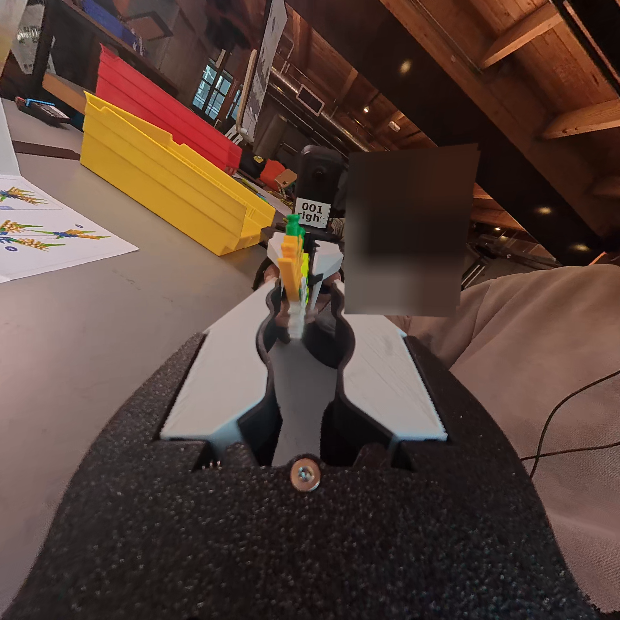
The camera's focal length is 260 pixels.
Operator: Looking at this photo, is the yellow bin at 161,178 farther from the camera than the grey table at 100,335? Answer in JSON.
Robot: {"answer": true}
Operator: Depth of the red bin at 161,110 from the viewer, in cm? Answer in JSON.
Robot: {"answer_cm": 56.7}
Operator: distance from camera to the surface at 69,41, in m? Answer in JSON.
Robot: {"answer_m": 2.068}
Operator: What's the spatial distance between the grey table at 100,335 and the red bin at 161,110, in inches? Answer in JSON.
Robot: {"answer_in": 23.9}
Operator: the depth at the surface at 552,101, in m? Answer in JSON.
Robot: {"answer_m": 3.092}
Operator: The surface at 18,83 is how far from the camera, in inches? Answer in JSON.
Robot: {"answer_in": 82.5}
